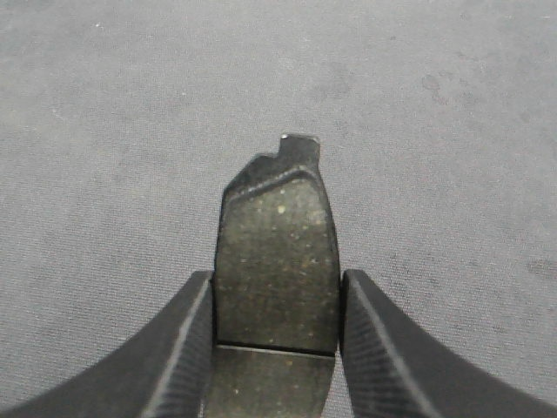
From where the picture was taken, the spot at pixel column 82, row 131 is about 46.9cm away.
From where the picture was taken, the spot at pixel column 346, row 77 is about 49.4cm away.
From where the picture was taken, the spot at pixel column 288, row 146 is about 12.7cm away.
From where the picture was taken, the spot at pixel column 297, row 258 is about 11.4cm away.
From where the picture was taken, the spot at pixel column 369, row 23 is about 54.4cm away.
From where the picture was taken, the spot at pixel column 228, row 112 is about 47.5cm away.
